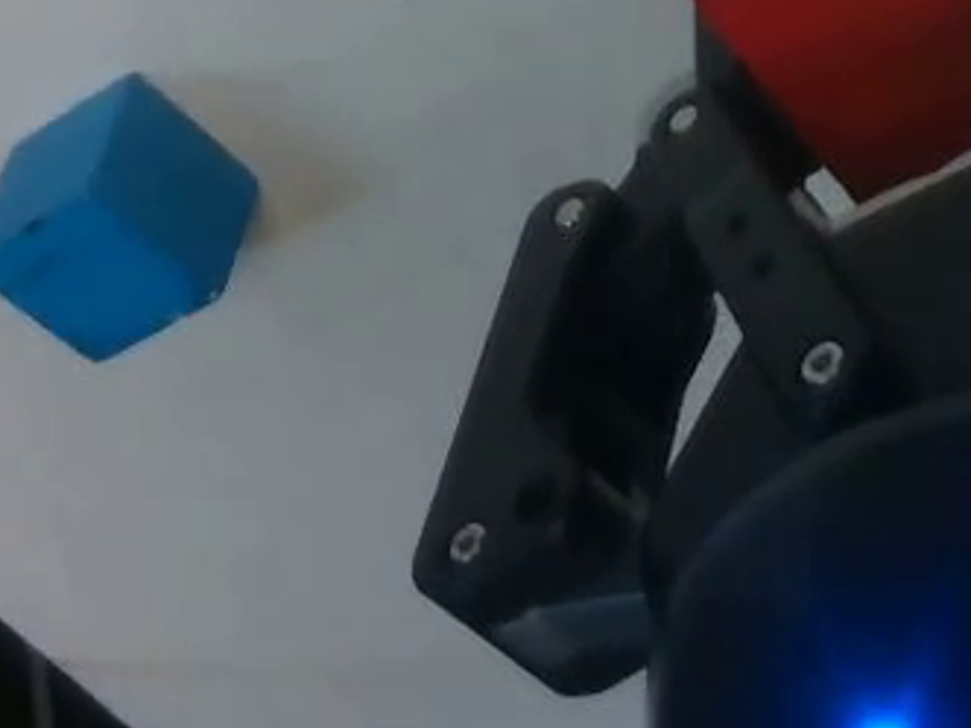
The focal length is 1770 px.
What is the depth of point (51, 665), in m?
0.721
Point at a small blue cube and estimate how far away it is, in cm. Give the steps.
Position in the image: (121, 211)
Edge pixels: (33, 315), (199, 126)
Size in the image = √((199 − 33)² + (315 − 126)²) = 252 px
True size ≈ 6.8 cm
Depth = focal length × true size / size in the image = 1770 × 6.8 / 252 = 47.8 cm
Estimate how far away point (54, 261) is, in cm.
47.7
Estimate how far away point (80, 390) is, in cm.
58.7
